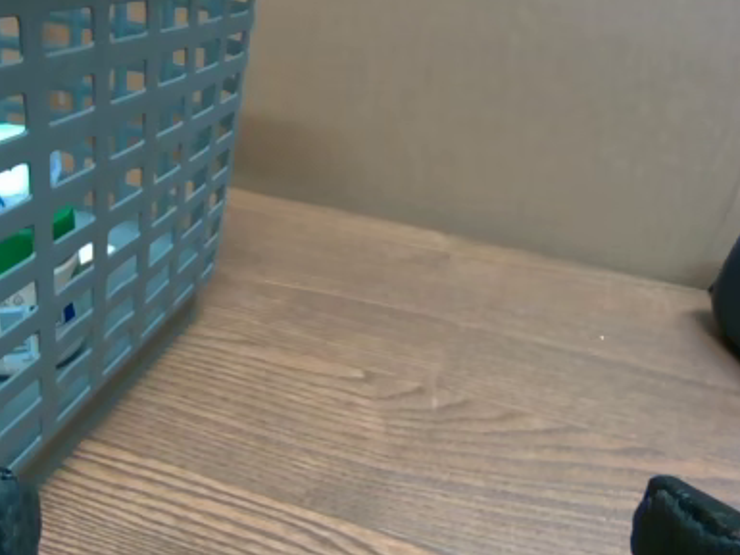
I'd like the distance from the camera to point (598, 296).
Answer:
55.8 cm.
what depth is point (156, 156) at
Answer:
28.3 cm.
what depth is point (627, 344) at
Answer:
49.1 cm.
What is the depth value of point (227, 47)?
Answer:
33.2 cm.
What distance is point (587, 20) from the camera at?
Answer:
53.3 cm.
Could you estimate how far point (416, 83) is from the camera?
Answer:
59.0 cm.
What's the range from the camera to point (368, 102)?
Answer:
61.0 cm.
